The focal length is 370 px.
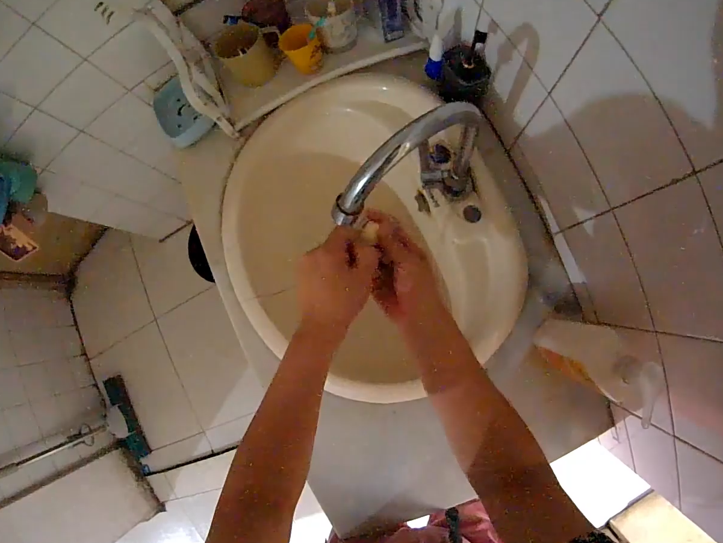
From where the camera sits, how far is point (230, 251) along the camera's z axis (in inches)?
23.46

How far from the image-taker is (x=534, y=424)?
526mm

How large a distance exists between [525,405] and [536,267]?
0.220m

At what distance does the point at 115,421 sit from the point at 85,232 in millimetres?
854

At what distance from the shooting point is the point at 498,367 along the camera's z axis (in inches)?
20.92

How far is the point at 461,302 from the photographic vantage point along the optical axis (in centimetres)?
55.4

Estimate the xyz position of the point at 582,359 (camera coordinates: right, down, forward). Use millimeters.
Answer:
(359, 136, 513)

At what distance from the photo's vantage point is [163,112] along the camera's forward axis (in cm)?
59.6

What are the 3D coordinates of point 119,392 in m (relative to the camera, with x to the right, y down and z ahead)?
(-1.052, 0.505, 1.295)

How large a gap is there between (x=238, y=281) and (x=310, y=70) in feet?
1.257

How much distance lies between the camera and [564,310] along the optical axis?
1.730 ft

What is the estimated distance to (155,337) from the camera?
133.4cm

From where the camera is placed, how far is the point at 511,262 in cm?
52.8

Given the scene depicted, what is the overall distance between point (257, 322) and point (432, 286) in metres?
0.324

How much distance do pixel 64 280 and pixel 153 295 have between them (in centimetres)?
55.2

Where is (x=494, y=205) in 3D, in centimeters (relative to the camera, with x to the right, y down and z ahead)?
(20.0, -10.2, 53.0)

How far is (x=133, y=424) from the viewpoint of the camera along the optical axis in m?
1.256

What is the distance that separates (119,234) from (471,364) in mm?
1591
